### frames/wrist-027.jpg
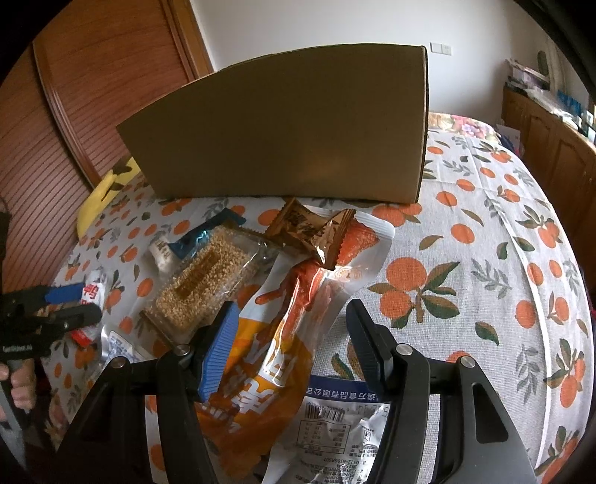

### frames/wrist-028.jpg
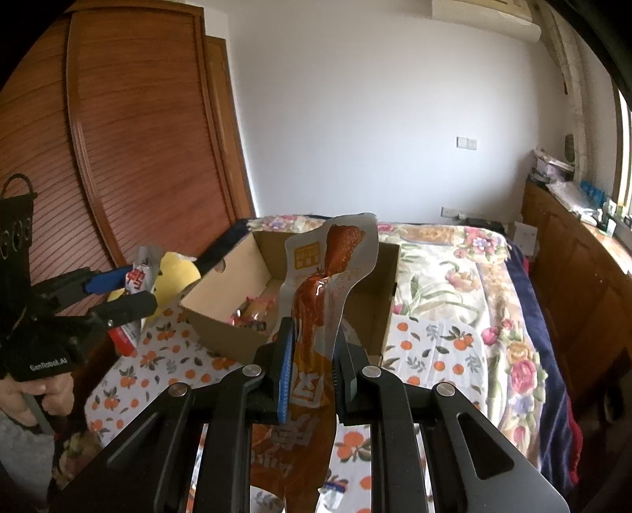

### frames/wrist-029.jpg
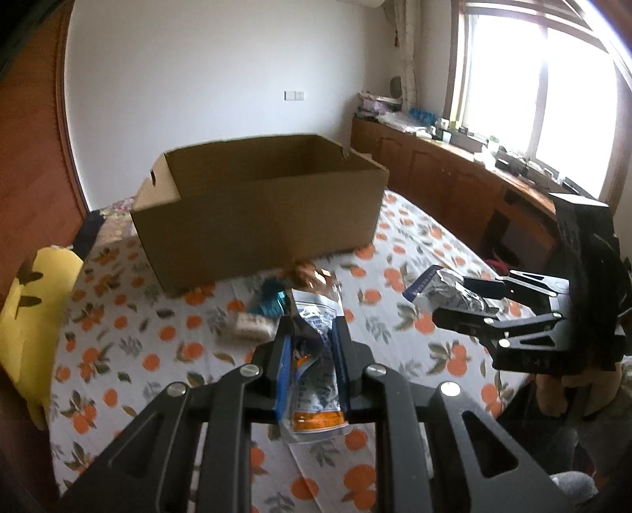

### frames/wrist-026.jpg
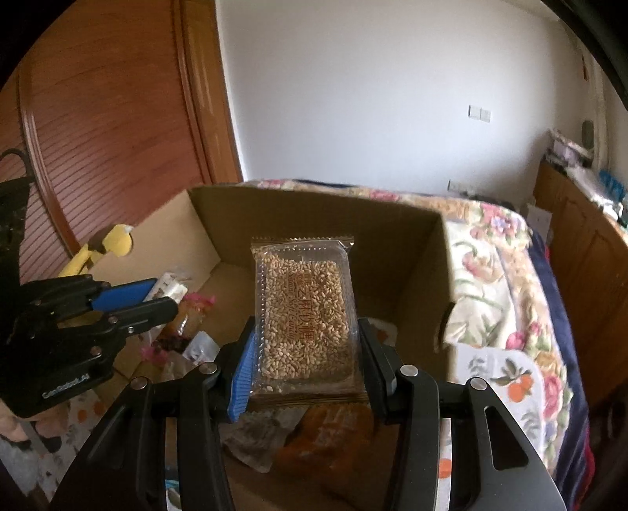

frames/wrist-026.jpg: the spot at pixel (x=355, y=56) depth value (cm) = 117.6
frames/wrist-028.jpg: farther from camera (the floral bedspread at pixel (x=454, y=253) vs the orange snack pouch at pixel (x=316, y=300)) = floral bedspread
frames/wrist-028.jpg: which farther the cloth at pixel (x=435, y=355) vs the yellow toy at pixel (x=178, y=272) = yellow toy
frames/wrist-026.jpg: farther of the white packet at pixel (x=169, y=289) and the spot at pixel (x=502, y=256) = spot at pixel (x=502, y=256)
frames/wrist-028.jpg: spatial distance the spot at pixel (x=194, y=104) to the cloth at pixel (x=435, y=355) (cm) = 127.9
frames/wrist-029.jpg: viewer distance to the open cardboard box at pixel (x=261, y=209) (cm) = 24.4
